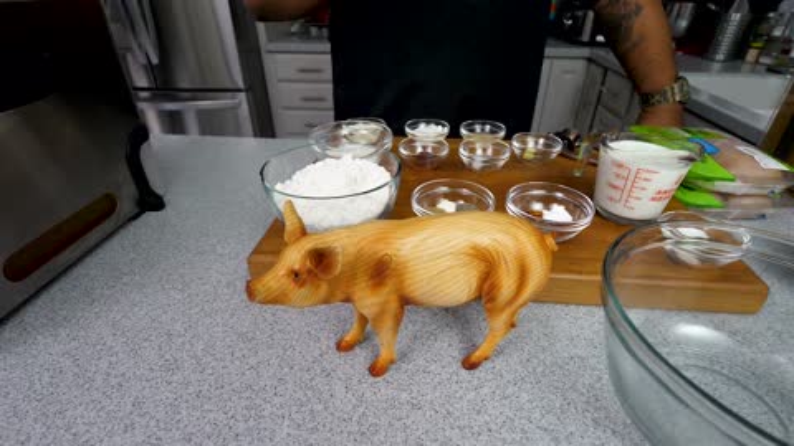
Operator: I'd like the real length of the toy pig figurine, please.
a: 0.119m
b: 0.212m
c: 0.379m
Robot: b
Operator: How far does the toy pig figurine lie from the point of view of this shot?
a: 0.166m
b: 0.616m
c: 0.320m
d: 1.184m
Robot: c
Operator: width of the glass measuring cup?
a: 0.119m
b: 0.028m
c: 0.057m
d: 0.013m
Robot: a
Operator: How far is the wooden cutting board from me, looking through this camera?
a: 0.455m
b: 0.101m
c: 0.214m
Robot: a
